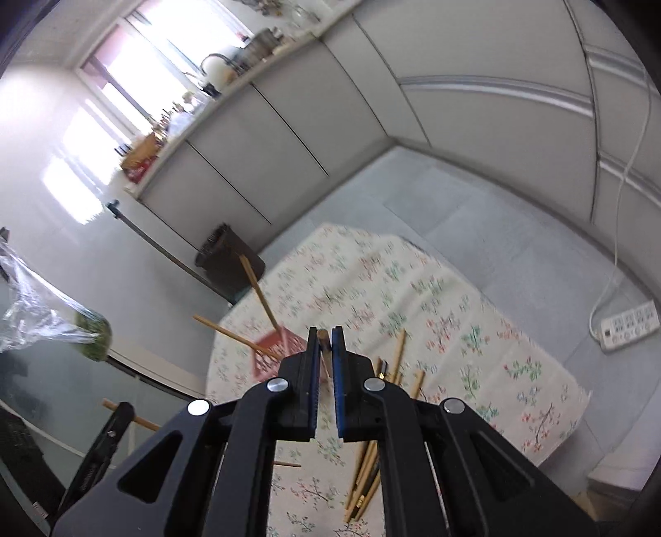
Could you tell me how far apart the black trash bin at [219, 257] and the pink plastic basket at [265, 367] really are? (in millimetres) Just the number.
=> 821
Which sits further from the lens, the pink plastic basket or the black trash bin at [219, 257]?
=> black trash bin
